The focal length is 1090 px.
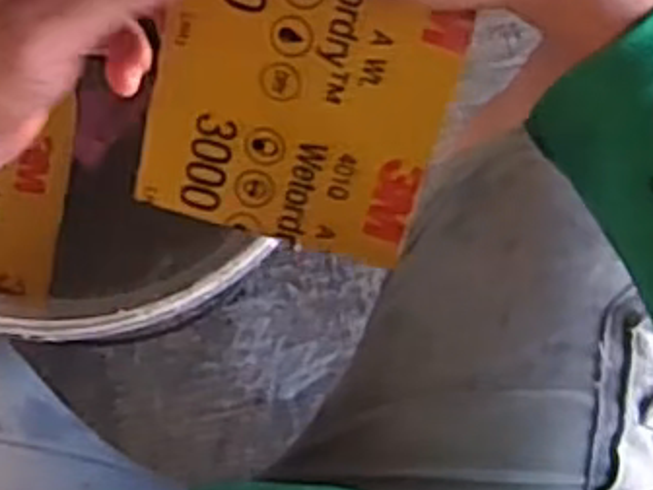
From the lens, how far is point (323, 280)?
33.92 inches

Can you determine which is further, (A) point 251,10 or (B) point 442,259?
(B) point 442,259

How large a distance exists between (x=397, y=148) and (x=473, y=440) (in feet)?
0.658

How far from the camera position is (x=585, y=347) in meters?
0.557

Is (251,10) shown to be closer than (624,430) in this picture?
Yes

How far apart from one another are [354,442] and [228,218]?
0.193m

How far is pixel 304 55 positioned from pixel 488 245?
0.687ft

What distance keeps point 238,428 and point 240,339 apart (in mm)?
71

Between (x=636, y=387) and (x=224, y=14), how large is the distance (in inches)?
11.49

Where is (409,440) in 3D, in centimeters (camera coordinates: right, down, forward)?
(4.4, 10.4, 58.0)

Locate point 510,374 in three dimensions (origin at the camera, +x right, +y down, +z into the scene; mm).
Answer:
(95, 67, 562)

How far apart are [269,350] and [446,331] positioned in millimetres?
298

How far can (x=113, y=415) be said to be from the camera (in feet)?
2.745

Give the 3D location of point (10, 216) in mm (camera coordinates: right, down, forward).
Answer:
(-188, -17, 651)

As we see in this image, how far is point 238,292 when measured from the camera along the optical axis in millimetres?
853

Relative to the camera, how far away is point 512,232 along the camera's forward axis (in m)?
0.578

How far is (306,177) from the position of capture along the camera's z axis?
1.444 feet

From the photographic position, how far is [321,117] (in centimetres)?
42.5

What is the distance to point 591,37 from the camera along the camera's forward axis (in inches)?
14.36

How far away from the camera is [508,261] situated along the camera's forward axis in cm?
57.6
